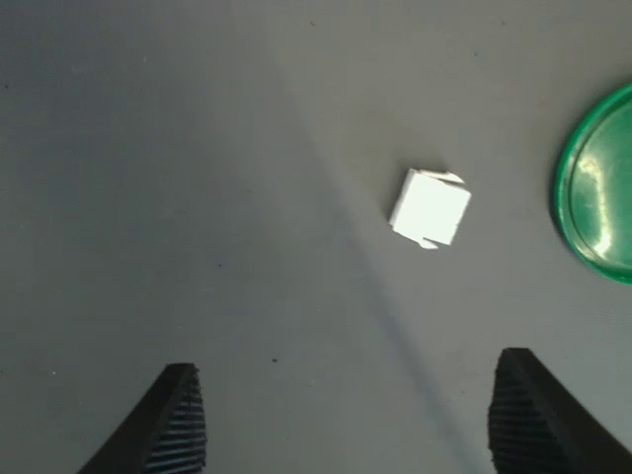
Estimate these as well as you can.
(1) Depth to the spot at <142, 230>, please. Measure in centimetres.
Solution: Somewhere near 24.1 centimetres.
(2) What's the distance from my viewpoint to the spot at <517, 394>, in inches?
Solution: 4.0 inches from the camera.
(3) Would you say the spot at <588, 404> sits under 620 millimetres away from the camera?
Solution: Yep.
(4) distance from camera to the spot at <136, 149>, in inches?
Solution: The camera is 9.1 inches from the spot at <136, 149>.
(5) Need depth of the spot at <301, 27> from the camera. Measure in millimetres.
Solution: It's about 222 millimetres away.
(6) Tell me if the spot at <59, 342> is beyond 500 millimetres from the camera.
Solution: Nope.
